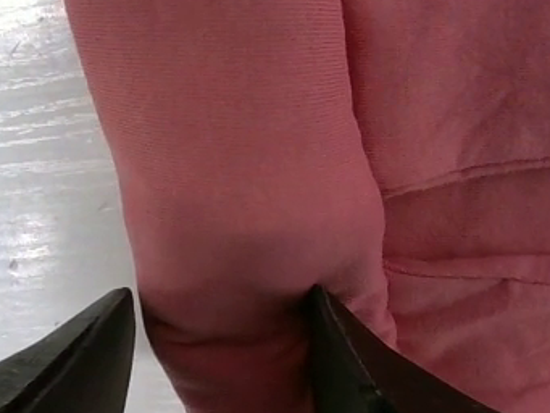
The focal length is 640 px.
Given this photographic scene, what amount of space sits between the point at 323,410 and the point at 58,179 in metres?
0.09

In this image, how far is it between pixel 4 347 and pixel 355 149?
0.11 m

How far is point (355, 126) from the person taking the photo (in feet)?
0.46

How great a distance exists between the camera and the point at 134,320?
152 mm

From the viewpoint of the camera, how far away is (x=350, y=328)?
11.8cm

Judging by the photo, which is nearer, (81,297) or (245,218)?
(245,218)

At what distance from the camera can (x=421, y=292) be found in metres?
0.15

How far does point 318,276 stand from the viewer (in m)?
0.14

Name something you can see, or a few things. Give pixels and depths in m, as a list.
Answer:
- thick tube [229, 171]: 0.133 m

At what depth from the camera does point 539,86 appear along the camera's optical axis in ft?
0.46

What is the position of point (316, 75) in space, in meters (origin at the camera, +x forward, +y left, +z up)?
(0.133, -0.009, 0.027)

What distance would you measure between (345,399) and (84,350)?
0.146 feet

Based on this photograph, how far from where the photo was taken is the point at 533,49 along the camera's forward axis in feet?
0.45

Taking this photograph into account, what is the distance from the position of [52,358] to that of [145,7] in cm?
7.0

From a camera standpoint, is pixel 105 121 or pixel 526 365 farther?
pixel 526 365

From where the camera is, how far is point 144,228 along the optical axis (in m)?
0.14

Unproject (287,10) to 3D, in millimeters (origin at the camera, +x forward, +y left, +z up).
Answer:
(129, -2, 39)
